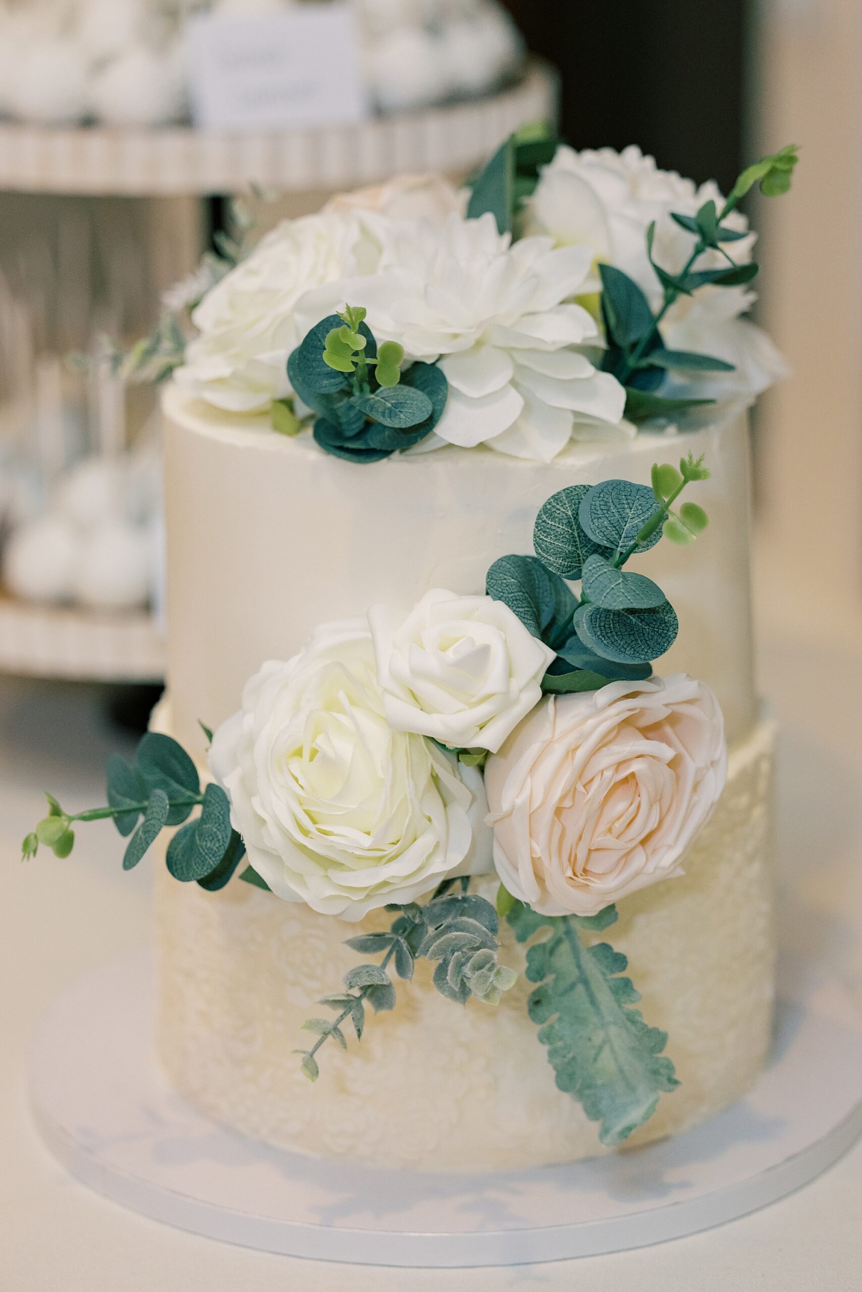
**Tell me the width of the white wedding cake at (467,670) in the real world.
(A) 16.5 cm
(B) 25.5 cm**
A

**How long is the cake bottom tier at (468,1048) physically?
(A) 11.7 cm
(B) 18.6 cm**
B

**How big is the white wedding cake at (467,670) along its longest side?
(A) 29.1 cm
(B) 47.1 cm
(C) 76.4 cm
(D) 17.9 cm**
A

